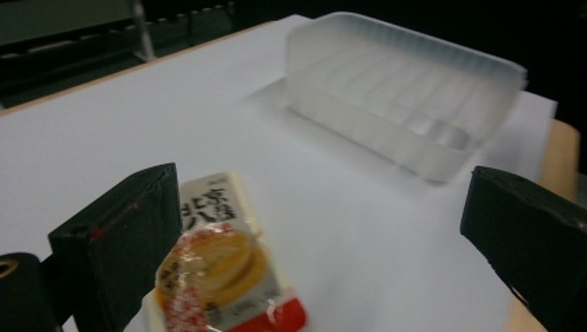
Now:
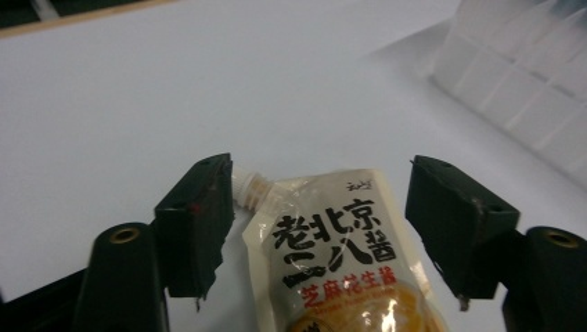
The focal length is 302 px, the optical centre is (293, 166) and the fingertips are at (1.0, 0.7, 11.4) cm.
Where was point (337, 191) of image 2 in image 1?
[200, 187]
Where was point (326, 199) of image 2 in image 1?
[191, 193]
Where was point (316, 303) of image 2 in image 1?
[177, 249]
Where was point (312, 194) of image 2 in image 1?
[184, 191]
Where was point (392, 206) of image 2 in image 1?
[239, 190]
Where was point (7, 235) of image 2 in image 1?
out of view
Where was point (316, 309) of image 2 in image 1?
[176, 252]
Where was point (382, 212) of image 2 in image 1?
[231, 194]
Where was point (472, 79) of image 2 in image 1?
[308, 104]
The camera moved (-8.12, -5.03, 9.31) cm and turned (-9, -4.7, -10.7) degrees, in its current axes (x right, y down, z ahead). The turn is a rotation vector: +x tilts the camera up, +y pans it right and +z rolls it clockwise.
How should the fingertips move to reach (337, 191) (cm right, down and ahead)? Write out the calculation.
Match in image 1: (200, 187)
Lens distortion: small
With the camera's turn undone = (200, 187) rotated by (9, 4.7, 10.7) degrees = (228, 125)
Shift in x = 228 - 337 = -109 px
Pixels from centre = 228 - 293 = -65 px
Depth = (focal length × move right - pixels from centre × move ahead) / shift = (302 × (-8.12) - (-65) × 9.31) / (-109) = (-2452.24 - (-605.15)) / (-109) = -1847.09 / (-109) = 16.9 cm
Right of the camera = (x - centre x) × depth / focal length = (337 - 293) × 16.9 / 302 = 2.5 cm
Down from the camera = (y - centre y) × depth / focal length = (191 - 166) × 16.9 / 302 = 1.4 cm
From the fingertips = (right, down, depth) - fingertips = (2.5, 1.4, 16.9) - (1.0, 0.7, 11.4) = (1.5, 0.7, 5.5) cm
Would closing now pinch that exact spot? no
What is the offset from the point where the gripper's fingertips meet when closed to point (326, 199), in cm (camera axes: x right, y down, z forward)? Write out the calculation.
Match in image 1: (191, 193)
Lens distortion: small
With the camera's turn undone = (191, 193) rotated by (9, 4.7, 10.7) degrees = (219, 129)
Shift in x = 219 - 326 = -107 px
Pixels from centre = 219 - 293 = -74 px
Depth = (focal length × move right - pixels from centre × move ahead) / shift = (302 × (-8.12) - (-74) × 9.31) / (-107) = (-2452.24 - (-688.94)) / (-107) = -1763.3 / (-107) = 16.5 cm
Right of the camera = (x - centre x) × depth / focal length = (326 - 293) × 16.5 / 302 = 1.8 cm
Down from the camera = (y - centre y) × depth / focal length = (199 - 166) × 16.5 / 302 = 1.8 cm
From the fingertips = (right, down, depth) - fingertips = (1.8, 1.8, 16.5) - (1.0, 0.7, 11.4) = (0.8, 1.1, 5.1) cm
Would closing now pinch that exact spot? no
